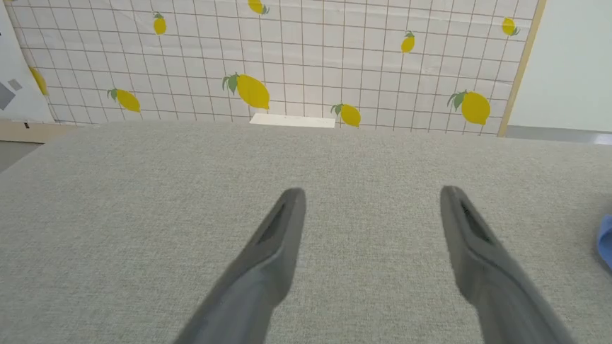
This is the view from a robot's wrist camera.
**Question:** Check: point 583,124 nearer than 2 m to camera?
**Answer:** Yep

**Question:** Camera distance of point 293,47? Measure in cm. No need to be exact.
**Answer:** 84 cm

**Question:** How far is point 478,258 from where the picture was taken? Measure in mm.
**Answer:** 74 mm

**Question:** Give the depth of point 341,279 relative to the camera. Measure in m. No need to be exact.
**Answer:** 0.22 m

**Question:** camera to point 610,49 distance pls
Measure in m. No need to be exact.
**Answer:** 0.86 m

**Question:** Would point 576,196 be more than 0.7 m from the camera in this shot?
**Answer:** Nope

